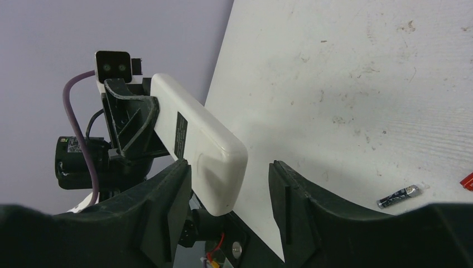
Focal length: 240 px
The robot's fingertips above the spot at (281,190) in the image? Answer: Yes
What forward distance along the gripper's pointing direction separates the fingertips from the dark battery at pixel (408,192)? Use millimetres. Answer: Approx. 28 mm
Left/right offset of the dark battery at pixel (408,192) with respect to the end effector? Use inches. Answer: Right 7.0 in
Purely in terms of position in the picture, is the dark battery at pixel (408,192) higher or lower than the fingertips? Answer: Lower
